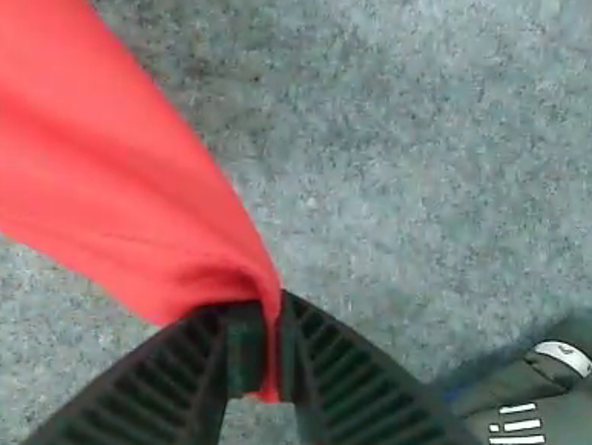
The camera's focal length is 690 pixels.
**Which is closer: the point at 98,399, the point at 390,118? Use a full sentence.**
Comparing the point at 98,399 and the point at 390,118, the smaller distance from the camera belongs to the point at 98,399.

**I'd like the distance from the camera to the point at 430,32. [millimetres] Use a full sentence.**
The distance from the camera to the point at 430,32 is 241 mm.

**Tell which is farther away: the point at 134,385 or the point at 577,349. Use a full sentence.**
In terms of distance to the camera, between the point at 134,385 and the point at 577,349 the larger belongs to the point at 577,349.

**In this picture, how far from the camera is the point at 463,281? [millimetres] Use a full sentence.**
The point at 463,281 is at a depth of 269 mm.

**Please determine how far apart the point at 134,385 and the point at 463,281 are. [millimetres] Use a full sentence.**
In the real scene, the point at 134,385 and the point at 463,281 are separated by 188 mm, point to point.

